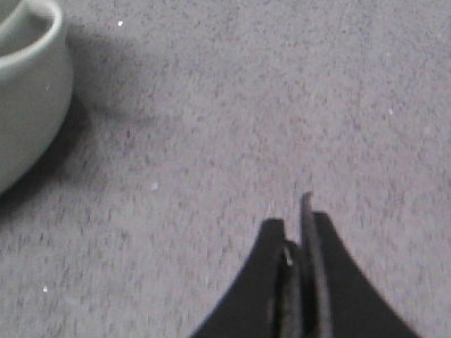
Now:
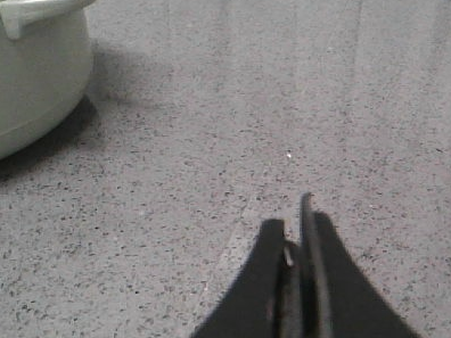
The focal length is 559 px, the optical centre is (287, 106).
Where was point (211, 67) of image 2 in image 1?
[210, 58]
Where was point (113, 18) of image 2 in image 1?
out of view
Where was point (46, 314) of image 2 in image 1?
out of view
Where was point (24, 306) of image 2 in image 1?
out of view
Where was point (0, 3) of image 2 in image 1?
out of view
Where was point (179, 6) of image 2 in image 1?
out of view
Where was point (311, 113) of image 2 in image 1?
[321, 127]
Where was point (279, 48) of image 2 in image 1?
[288, 26]
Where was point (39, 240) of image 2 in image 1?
[19, 323]
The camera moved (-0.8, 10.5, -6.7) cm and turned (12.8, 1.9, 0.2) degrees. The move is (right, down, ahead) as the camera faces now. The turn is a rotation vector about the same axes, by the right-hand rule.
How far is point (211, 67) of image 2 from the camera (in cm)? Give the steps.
Same point in image 1: (210, 58)
Lens distortion: small
Corrected for the turn = (210, 58) rotated by (-12.8, -1.9, -0.2) degrees = (190, 184)
Parallax in y = 184 − 67 = 117 px
Pixels from centre = 184 − 106 = 78 px
Depth = (focal length × move down − pixels from centre × move ahead) ÷ parallax = (559 × 10.5 − 78 × (-6.7)) ÷ 117 = (5869.5 − (-522.6)) ÷ 117 = 6392.1 ÷ 117 = 54.6 cm
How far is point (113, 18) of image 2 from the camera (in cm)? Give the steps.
Same point in image 1: out of view, so can't triangulate
Depth by eye ≈ 64.2 cm
